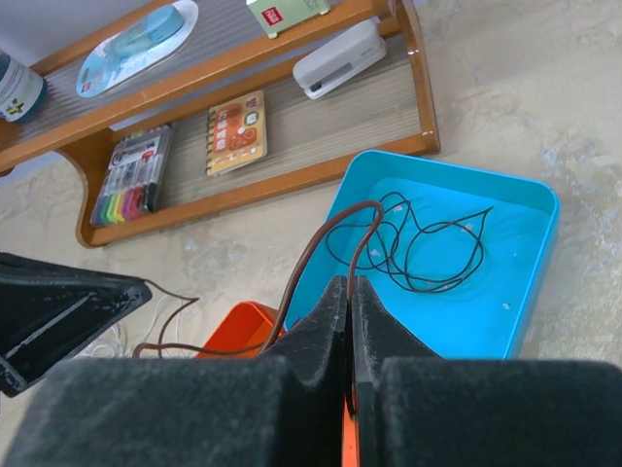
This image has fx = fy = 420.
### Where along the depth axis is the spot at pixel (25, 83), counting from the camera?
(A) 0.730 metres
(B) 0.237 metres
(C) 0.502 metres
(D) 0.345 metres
C

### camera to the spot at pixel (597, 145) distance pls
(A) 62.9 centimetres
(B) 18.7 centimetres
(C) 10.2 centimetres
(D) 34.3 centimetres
D

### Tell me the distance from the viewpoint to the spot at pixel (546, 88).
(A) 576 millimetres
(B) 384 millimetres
B

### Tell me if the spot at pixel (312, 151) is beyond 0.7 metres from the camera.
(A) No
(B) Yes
A

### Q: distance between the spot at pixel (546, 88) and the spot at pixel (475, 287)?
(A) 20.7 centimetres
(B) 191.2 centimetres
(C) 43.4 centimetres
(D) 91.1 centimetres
A

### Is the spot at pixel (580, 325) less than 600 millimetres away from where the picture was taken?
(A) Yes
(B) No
A

